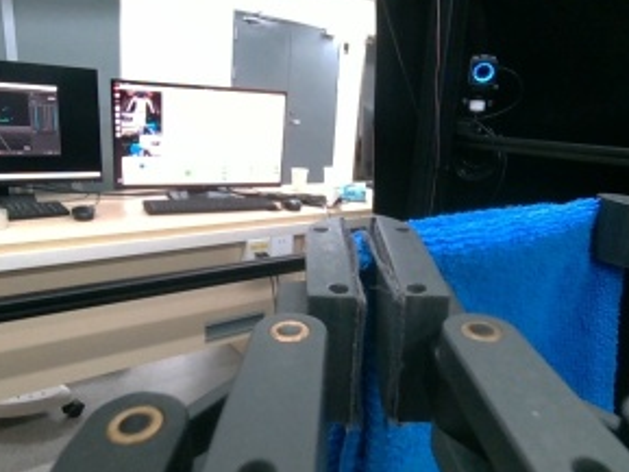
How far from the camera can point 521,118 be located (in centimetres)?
130.9

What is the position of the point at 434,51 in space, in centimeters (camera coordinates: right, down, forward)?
(33.3, -51.5, 130.8)

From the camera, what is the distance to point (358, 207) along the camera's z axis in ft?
5.840

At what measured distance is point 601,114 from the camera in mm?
1133

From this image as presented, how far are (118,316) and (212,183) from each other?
611 mm

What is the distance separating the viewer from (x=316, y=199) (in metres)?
1.836

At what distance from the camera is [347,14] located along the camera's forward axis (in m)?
4.875

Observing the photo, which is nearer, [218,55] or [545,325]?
[545,325]

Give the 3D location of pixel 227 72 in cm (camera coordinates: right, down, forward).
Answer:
(-79.8, -149.6, 429.9)

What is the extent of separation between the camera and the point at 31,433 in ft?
5.017

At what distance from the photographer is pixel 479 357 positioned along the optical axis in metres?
0.065

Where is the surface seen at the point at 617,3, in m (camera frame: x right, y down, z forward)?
(0.691, -0.532, 1.071)

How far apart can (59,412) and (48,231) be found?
790 mm

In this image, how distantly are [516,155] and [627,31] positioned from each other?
1.262 ft

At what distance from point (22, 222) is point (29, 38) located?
2.315 feet

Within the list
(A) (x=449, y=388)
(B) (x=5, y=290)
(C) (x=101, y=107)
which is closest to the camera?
(A) (x=449, y=388)

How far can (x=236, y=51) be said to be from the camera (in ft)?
14.311

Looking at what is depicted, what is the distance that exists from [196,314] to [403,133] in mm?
830

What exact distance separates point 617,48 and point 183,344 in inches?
54.89

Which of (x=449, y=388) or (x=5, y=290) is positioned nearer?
(x=449, y=388)

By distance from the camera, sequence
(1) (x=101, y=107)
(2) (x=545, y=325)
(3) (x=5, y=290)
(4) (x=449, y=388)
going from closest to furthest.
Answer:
(4) (x=449, y=388)
(2) (x=545, y=325)
(3) (x=5, y=290)
(1) (x=101, y=107)

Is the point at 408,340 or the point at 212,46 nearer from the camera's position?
the point at 408,340

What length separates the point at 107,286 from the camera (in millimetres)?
937
